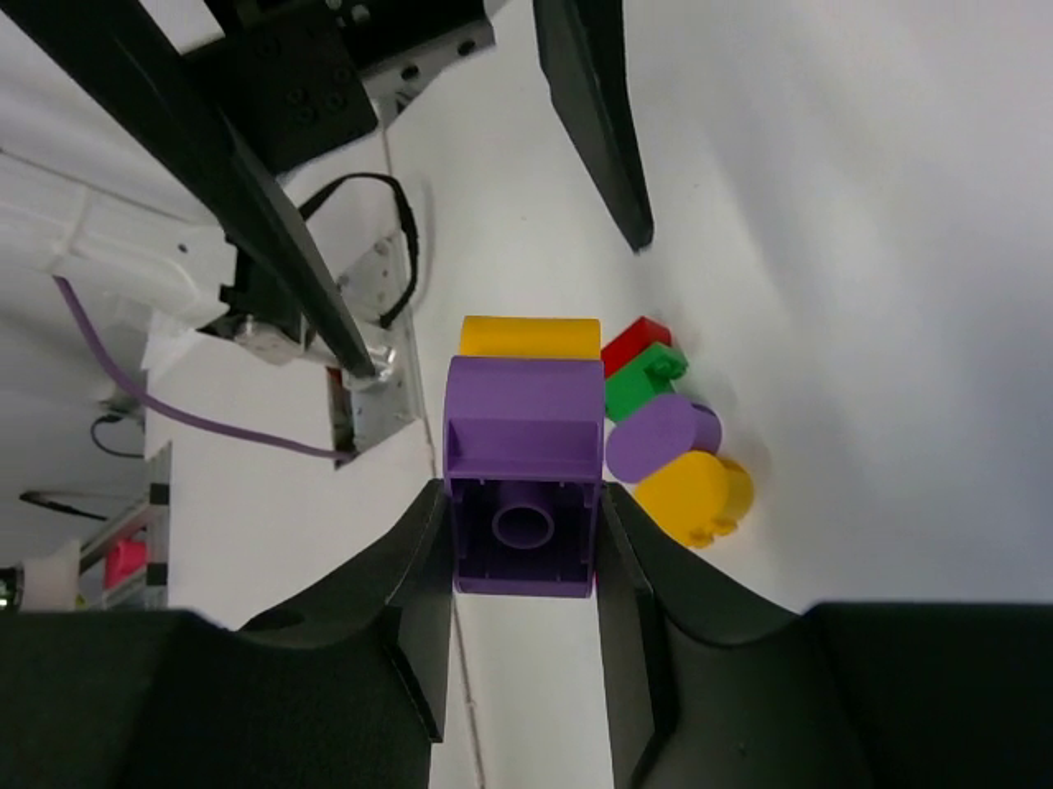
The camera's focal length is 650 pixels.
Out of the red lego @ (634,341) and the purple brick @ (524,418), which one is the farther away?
the red lego
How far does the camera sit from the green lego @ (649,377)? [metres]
0.38 m
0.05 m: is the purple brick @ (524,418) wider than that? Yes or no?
no
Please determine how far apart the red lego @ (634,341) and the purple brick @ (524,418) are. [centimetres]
27 cm
